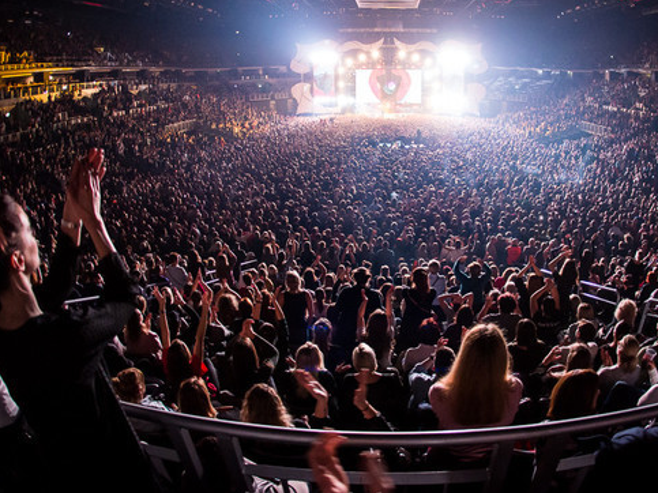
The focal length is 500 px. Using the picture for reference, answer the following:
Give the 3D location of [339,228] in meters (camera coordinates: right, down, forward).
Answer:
(0.27, -0.42, 11.35)

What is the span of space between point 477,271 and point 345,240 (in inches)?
159

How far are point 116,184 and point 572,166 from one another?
16.3 meters

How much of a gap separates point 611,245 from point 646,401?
841 centimetres

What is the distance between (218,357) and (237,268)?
5.29 metres

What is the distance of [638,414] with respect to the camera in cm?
181

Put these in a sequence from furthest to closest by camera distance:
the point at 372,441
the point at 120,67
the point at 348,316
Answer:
the point at 120,67 → the point at 348,316 → the point at 372,441

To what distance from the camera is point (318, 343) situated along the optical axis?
5056 millimetres

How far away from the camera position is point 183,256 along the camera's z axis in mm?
10126

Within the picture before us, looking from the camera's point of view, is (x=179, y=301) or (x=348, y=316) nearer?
(x=348, y=316)

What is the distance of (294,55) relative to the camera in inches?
1893

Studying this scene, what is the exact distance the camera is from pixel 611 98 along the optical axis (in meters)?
31.0

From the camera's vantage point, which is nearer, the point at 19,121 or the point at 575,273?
the point at 575,273

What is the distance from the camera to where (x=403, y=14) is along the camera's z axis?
138ft

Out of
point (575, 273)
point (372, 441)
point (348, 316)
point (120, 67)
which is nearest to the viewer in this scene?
point (372, 441)

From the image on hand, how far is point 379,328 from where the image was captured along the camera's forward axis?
14.0 ft

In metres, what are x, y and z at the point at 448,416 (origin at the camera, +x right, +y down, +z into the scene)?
(0.57, 0.80, 2.37)

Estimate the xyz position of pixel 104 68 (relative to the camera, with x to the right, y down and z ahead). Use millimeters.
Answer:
(-12044, -9682, 28467)

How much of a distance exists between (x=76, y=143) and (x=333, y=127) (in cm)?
1653

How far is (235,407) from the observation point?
11.4 feet

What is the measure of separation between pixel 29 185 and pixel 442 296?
12.3 m

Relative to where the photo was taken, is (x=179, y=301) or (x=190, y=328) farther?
(x=179, y=301)

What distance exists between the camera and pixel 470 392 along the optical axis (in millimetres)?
2311
